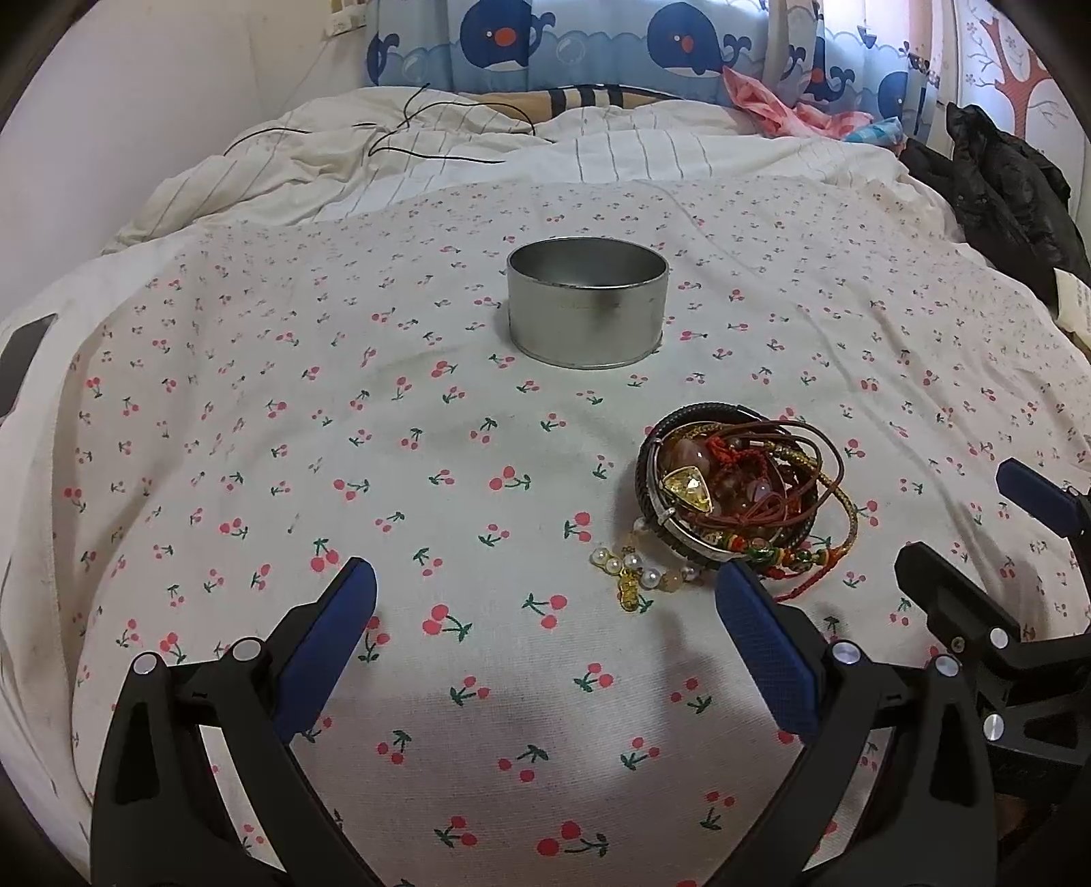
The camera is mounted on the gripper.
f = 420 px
Let's figure out how wide the tin is. Report lengths in inches. Format: JSON -> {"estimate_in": 3.6}
In three-dimensional space, how far apart are the bed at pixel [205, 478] and the tin at pixel [587, 311] in inches? Format: JSON -> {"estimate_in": 9.7}
